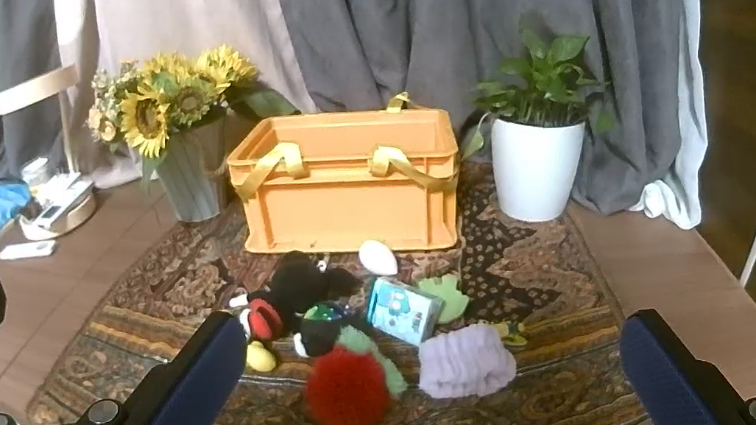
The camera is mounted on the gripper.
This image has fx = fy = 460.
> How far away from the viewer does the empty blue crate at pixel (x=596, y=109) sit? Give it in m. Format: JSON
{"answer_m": null}
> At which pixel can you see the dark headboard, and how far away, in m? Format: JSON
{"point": null, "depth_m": null}
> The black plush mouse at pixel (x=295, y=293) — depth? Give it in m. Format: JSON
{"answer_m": 0.459}
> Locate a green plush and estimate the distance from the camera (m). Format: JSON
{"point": [446, 293], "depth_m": 0.476}
